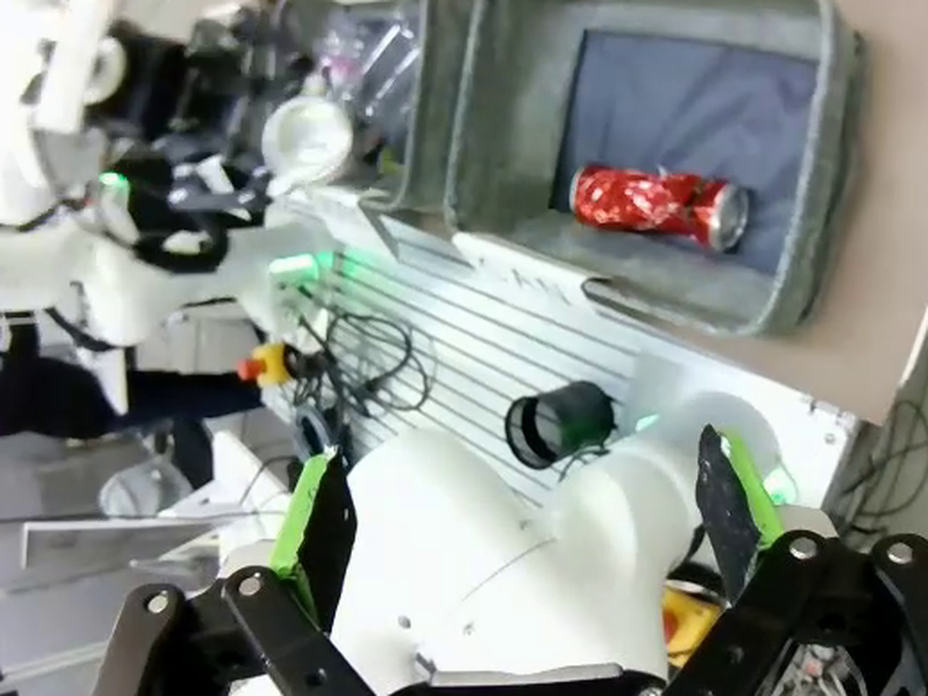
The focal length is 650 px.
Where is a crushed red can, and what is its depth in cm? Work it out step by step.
Location: (679, 204)
Edge pixels: (654, 231), (665, 175)
Span in the image = √((665 - 654)² + (231 - 175)²) = 57 px
Actual span ≈ 4.3 cm
Distance from the camera = focal length × actual span / span in the image = 650 × 4.3 / 57 = 49.0 cm
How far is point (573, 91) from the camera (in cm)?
54.7
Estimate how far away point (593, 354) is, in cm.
72.8
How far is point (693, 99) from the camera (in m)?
0.474
